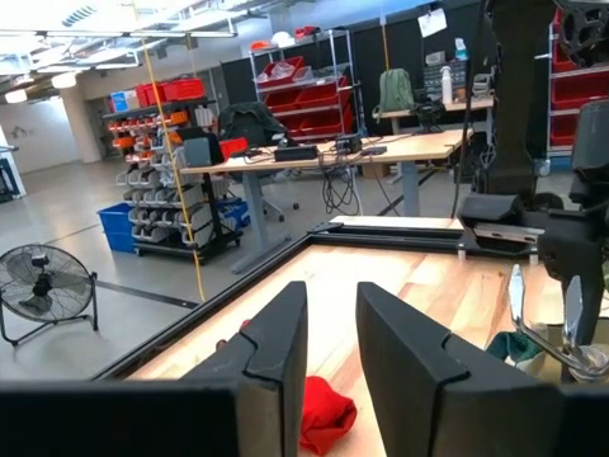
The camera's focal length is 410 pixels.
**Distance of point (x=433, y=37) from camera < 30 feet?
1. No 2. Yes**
2.

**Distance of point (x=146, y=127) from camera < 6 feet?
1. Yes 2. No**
2.

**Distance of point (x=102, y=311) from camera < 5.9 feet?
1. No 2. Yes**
1.

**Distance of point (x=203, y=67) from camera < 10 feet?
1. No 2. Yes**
1.

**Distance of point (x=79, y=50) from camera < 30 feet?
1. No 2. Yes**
2.

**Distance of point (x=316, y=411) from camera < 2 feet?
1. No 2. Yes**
2.

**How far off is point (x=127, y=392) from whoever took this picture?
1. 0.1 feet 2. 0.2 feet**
1.

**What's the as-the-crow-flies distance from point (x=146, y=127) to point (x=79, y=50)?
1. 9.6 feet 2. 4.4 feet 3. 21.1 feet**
1.

